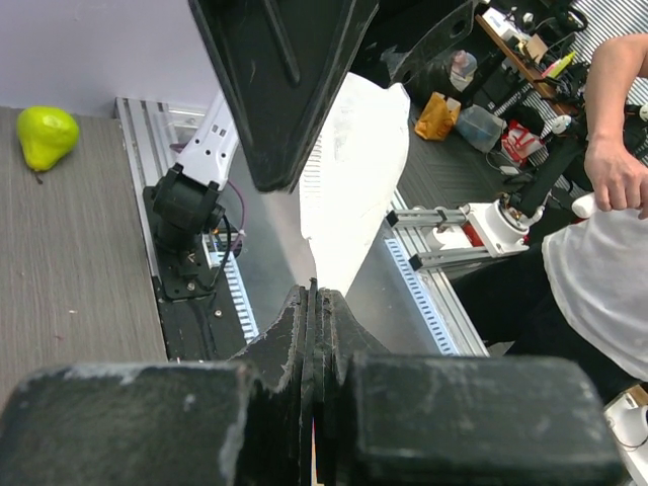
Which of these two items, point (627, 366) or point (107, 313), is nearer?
point (107, 313)

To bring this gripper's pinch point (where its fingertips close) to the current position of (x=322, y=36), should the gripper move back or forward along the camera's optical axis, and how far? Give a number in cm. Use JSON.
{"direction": "back", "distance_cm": 2.3}

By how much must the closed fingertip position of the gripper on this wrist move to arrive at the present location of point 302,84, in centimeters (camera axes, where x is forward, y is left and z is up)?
(-2.2, 0.4, 7.0)

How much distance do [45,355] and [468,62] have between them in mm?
3300

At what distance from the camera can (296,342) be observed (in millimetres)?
91

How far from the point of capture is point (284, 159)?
0.411 feet

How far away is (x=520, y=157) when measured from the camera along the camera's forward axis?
3719mm

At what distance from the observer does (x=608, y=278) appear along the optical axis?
0.809 meters

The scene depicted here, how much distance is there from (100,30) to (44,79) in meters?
0.122

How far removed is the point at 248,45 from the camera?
0.132m

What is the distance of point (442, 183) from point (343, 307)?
2.855 meters

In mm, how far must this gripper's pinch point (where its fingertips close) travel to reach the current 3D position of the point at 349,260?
18

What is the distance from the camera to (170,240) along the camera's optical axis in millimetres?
555

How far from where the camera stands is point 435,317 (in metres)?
0.779

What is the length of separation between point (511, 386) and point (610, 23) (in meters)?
4.460

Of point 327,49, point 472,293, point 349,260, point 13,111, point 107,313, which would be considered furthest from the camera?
point 472,293

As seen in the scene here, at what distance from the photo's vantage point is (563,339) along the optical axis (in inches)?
35.38

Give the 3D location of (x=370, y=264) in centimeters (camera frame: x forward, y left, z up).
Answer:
(77.8, -8.8, -3.8)

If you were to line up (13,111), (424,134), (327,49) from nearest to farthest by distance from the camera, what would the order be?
(327,49)
(13,111)
(424,134)

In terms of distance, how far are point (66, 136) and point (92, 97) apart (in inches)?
6.61

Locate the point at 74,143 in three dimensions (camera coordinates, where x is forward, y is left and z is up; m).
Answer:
(0.578, 0.368, 0.150)

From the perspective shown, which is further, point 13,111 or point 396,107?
point 13,111

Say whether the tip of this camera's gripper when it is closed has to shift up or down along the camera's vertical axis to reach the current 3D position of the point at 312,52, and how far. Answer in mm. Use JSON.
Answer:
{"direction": "up", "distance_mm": 80}

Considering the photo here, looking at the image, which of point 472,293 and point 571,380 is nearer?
point 571,380

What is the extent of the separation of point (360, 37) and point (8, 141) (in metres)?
0.642

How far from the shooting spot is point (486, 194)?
3.061 meters

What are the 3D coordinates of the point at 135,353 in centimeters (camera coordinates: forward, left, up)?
(48.7, 23.4, -13.4)
